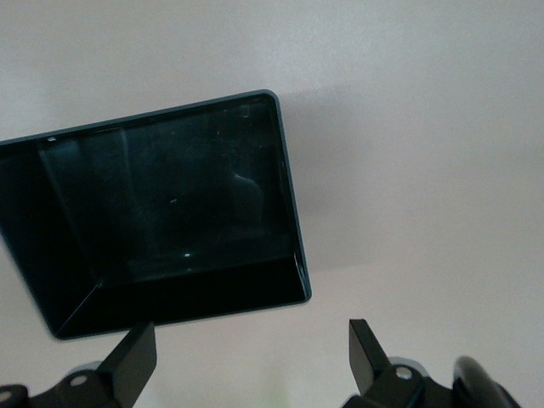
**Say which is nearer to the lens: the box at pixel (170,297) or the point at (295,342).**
The box at pixel (170,297) is in front.

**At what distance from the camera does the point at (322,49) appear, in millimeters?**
384 millimeters.

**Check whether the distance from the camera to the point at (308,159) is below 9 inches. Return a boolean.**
false

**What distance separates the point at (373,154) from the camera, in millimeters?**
Somewhere near 425 millimeters.

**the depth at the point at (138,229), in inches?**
Maybe 18.1 inches.

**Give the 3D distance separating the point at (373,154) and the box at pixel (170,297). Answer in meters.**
roughly 0.324 meters

